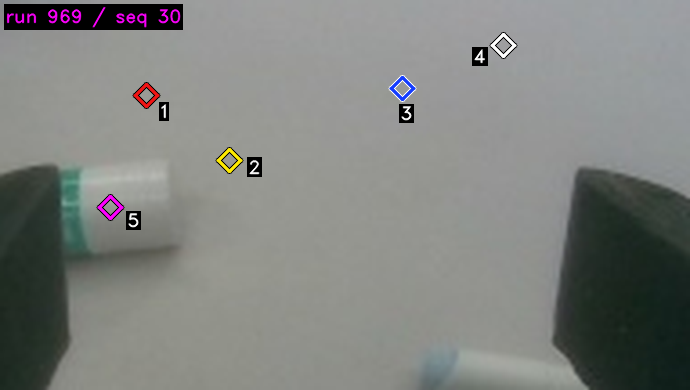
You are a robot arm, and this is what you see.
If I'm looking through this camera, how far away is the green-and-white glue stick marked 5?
215 mm.

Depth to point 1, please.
295 mm.

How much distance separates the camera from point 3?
297 mm.

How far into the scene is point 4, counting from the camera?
321 mm.

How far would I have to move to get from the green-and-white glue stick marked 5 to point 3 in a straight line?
127 mm.

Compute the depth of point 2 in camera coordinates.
265 mm.

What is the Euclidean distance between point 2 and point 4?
126 mm.

